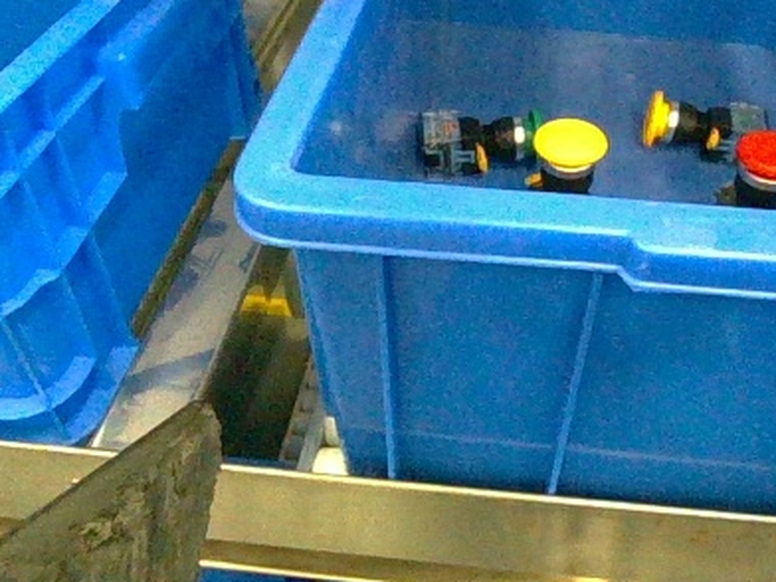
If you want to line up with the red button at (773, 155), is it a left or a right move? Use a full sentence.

In the photo, the red button at (773, 155) is found to the right of the gripper.

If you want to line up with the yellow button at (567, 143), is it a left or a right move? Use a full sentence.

In the photo, the yellow button at (567, 143) is found to the right of the gripper.

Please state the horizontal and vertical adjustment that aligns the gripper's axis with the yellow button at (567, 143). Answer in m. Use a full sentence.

Move the gripper 0.051 m to the right and 0.095 m down.

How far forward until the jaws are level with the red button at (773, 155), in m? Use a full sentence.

To be level with the red button at (773, 155), the gripper must still advance 0.360 m.

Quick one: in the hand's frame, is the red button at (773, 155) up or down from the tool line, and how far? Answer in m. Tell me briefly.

You'd move 0.109 m down.

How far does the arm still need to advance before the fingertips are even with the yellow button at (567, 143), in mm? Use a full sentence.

Counting only the direction the gripper points, the yellow button at (567, 143) is ahead of the jaw tips by 344 mm.

